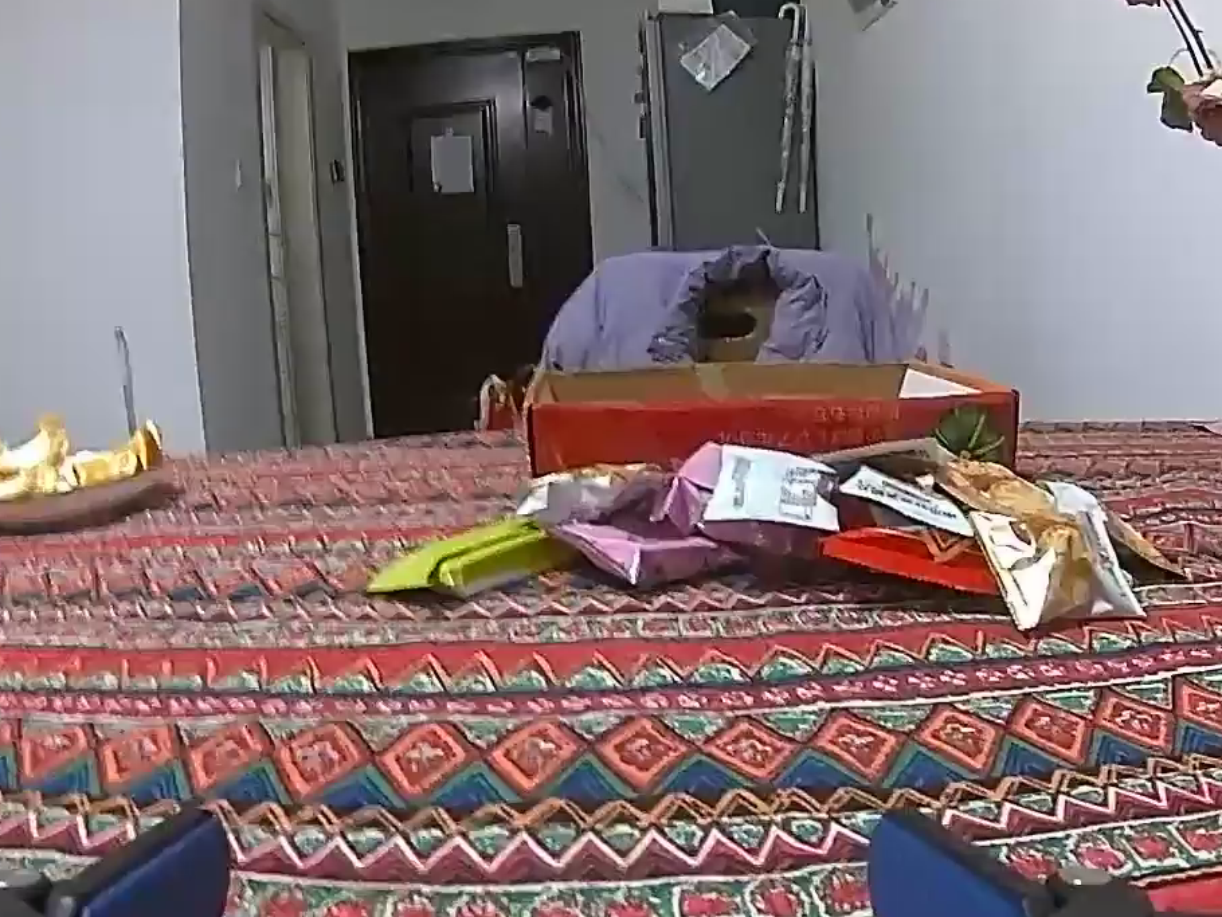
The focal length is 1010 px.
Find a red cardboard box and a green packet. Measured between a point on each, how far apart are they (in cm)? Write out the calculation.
Red cardboard box: pixel (795, 406), depth ≈ 61.0 cm
Green packet: pixel (504, 552), depth ≈ 50.3 cm
Difference in the image plane ≈ 19.9 cm
Depth difference = 61.0 - 50.3 = 10.7 cm
Distance = √(difference in the image plane² + depth difference²) = √(19.9² + 10.7²) = 22.6 cm
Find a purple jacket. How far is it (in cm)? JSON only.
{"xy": [630, 316], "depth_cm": 151.4}
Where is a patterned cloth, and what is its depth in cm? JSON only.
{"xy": [556, 830], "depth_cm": 27.8}
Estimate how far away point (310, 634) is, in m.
0.445
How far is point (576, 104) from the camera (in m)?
4.619
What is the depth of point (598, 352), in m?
1.529
